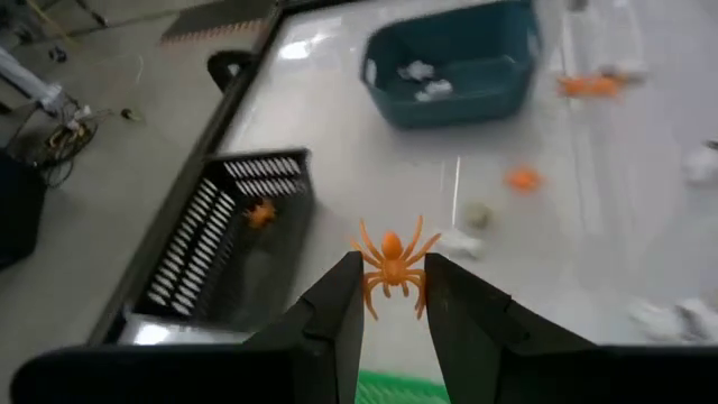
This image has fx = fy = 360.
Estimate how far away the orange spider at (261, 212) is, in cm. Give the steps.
Physical size: about 2.7 cm
Edges: (249, 222), (273, 205)
Apparent size = sqrt((273 - 249)^2 + (222 - 205)^2) = 29 px
Depth = focal length * physical size / apparent size = 360 * 2.7 / 29 = 33.5 cm
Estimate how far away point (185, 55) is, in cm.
260.3
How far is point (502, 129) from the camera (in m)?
0.322
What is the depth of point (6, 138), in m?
2.629
